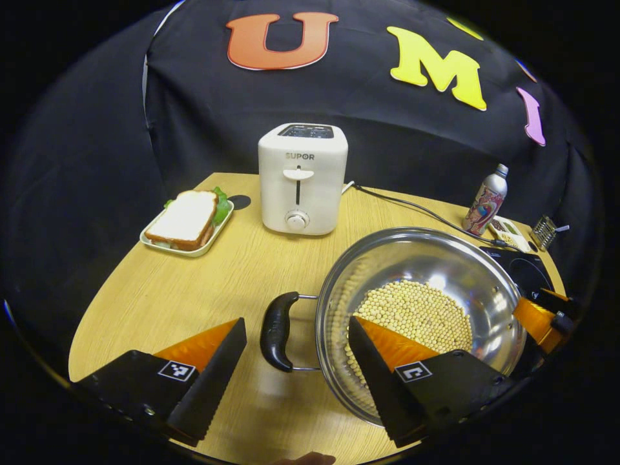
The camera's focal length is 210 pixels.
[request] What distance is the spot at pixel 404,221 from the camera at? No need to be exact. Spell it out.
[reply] fifteen inches
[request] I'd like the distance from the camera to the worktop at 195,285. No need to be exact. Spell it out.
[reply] nine inches
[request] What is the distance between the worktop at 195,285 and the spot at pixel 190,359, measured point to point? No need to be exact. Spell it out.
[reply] seven inches
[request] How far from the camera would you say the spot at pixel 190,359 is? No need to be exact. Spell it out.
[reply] three inches
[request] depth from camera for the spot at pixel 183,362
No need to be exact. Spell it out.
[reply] three inches
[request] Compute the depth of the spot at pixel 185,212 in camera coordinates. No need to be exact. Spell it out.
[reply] eleven inches
